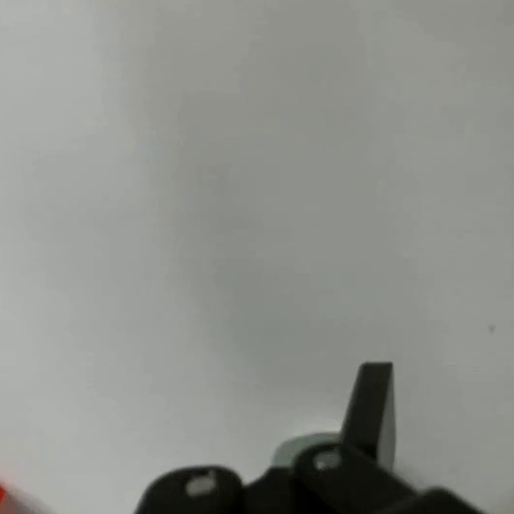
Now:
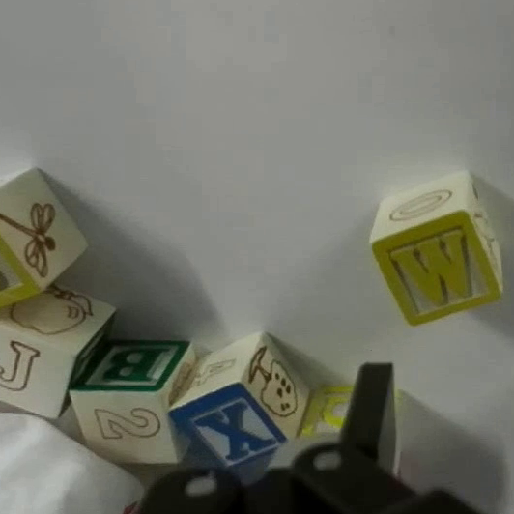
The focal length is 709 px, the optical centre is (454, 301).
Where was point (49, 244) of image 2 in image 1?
hidden
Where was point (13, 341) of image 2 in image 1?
out of view
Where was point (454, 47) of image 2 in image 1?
out of view
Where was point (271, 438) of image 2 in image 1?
out of view
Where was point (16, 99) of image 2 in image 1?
[346, 388]
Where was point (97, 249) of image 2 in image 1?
hidden
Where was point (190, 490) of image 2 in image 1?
on the gripper
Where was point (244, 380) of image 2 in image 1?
out of view
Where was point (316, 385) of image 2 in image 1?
out of view
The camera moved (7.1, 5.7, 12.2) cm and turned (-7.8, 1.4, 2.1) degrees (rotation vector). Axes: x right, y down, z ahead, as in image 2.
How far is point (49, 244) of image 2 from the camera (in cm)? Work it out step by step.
Match in image 1: hidden, so can't triangulate
Estimated depth ≈ 21.4 cm
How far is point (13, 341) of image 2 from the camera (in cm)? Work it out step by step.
Match in image 1: out of view, so can't triangulate
Estimated depth ≈ 21.6 cm
